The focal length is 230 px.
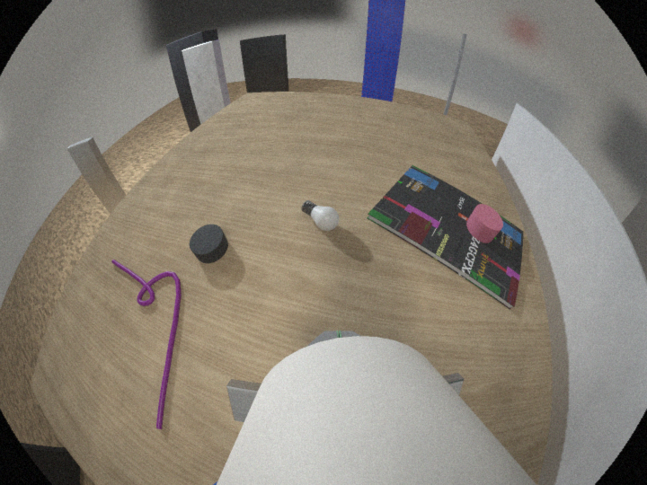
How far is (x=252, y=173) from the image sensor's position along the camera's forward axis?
1.174 feet

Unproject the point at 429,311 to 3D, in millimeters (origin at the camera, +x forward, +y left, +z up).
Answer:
(220, -116, -75)

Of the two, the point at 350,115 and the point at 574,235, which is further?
the point at 350,115

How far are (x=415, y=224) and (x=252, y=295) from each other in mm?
219

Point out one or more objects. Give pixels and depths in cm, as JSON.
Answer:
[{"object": "cylinder", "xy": [208, 243], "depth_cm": 24.6}, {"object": "bulb", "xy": [322, 216], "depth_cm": 26.3}, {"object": "cap", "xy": [484, 223], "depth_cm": 24.6}, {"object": "book", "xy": [447, 233], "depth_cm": 27.1}]

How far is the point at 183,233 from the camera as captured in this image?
0.281m

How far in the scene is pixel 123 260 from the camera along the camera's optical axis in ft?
0.826

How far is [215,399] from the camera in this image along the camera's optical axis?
0.163m

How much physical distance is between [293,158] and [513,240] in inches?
15.67

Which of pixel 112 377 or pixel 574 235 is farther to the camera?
pixel 574 235

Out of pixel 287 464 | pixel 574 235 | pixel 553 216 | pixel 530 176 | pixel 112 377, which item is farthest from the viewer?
pixel 530 176

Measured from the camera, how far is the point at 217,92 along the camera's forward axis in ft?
3.699

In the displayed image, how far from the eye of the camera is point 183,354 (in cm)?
18.6

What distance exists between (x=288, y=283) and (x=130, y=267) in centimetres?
24.3

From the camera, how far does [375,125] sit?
47.8 cm

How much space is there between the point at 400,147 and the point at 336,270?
0.314 metres

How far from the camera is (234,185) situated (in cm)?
34.1

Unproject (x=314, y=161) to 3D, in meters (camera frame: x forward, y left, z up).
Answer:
(0.378, 0.015, 0.142)
